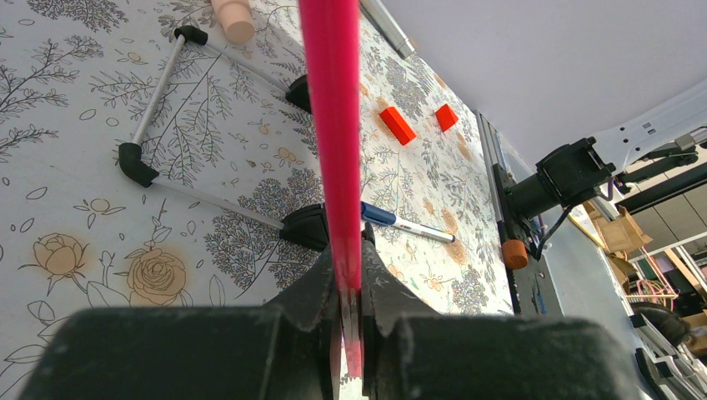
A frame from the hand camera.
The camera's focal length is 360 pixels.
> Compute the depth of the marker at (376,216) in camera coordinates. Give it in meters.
0.313 m
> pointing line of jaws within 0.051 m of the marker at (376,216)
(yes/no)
no
